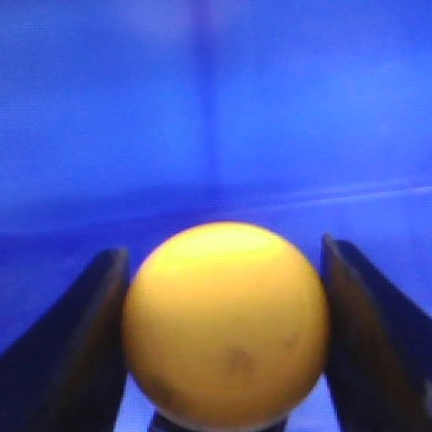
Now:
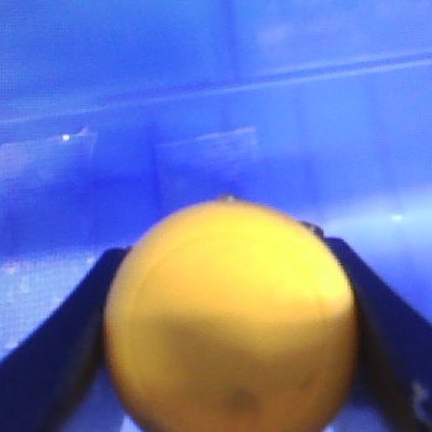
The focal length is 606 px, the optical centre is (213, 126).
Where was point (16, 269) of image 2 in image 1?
hidden
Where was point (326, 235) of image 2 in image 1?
hidden
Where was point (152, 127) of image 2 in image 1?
hidden
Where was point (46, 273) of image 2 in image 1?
hidden
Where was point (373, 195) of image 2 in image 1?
hidden
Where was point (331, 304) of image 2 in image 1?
moved
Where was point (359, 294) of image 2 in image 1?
on the gripper
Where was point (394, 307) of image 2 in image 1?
on the gripper
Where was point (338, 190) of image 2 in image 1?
hidden
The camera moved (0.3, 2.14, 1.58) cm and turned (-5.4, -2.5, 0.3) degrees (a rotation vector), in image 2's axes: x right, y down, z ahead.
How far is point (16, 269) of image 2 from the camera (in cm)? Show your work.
Match in image 1: hidden, so can't triangulate
Depth: about 17.9 cm
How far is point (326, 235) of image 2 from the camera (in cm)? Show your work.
Match in image 1: hidden, so can't triangulate
Depth: about 17.1 cm
